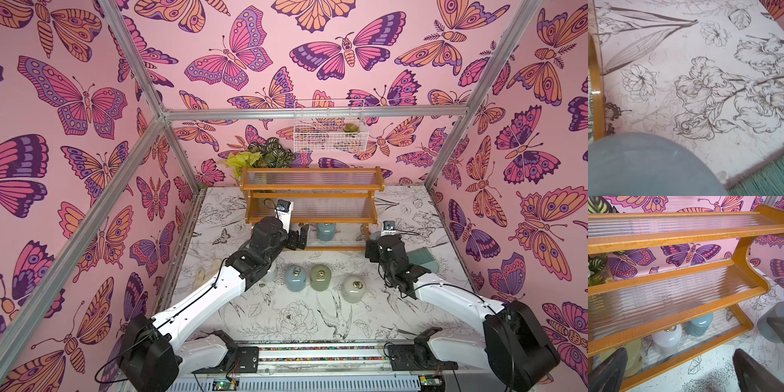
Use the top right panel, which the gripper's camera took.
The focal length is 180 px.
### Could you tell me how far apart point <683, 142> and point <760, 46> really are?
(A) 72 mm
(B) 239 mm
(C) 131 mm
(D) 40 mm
B

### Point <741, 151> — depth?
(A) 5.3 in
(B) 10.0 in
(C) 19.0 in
B

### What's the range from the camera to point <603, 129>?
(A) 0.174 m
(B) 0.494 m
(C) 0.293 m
A

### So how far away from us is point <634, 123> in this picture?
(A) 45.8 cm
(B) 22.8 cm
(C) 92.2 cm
B

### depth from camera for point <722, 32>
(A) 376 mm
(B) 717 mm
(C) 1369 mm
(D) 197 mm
A

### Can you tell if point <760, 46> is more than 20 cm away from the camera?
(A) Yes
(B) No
A

